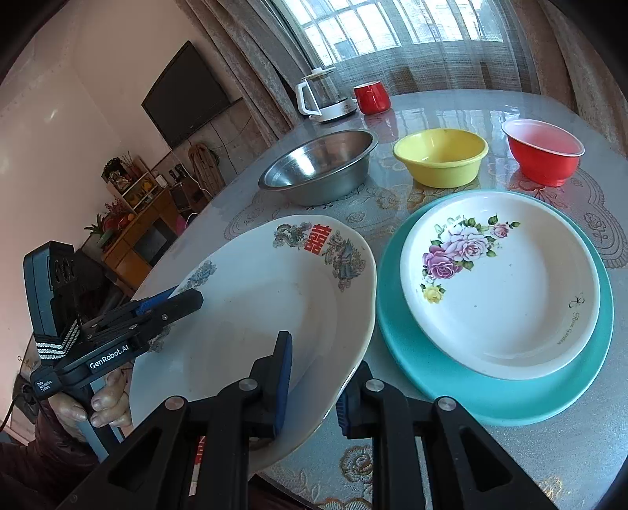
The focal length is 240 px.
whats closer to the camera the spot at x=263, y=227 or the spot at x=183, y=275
the spot at x=263, y=227
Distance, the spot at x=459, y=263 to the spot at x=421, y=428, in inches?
5.2 inches
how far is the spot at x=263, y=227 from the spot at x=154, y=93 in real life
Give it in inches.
87.1 inches
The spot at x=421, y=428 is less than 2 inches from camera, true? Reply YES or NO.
NO
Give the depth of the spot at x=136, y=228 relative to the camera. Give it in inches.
86.2 inches
